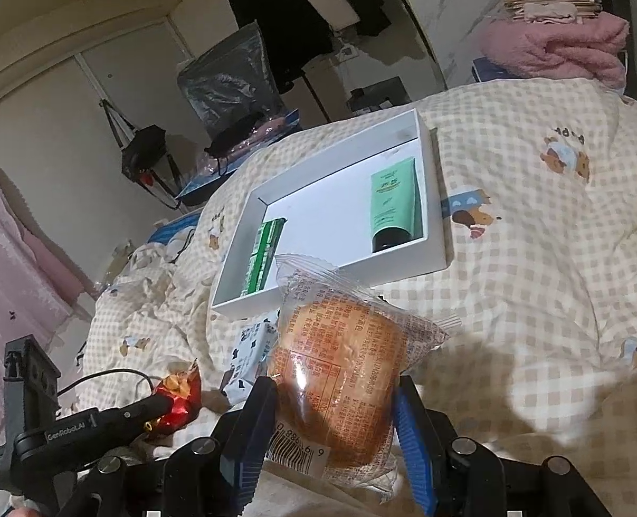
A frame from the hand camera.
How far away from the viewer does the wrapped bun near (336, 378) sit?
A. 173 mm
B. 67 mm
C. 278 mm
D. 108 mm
D.

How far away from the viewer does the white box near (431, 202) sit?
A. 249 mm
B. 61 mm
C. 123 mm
A.

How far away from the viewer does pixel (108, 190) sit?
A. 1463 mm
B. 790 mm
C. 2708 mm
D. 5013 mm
A.

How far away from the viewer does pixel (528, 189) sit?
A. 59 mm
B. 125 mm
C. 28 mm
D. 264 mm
D.

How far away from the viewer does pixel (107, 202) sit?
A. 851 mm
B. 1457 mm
B.

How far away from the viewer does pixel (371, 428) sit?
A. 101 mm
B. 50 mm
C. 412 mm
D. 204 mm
A.

